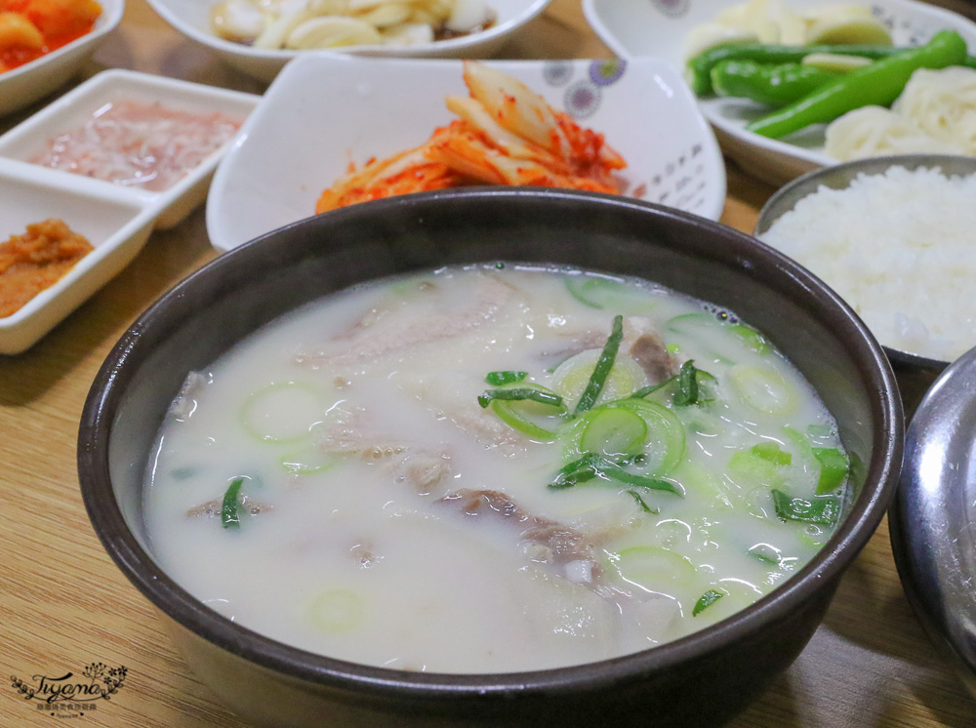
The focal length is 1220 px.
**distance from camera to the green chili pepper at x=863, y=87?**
around 46.7 cm

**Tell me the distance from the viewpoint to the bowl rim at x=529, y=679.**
around 20.7 cm

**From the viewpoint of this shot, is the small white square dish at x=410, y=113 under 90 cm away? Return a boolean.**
true

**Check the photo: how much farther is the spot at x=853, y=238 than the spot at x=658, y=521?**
around 11.0 cm

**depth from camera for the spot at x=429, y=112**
around 45.4 cm

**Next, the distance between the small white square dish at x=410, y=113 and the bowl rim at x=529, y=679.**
around 28.9 cm

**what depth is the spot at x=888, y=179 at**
around 40.0 cm

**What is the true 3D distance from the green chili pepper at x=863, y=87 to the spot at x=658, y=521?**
around 26.7 cm

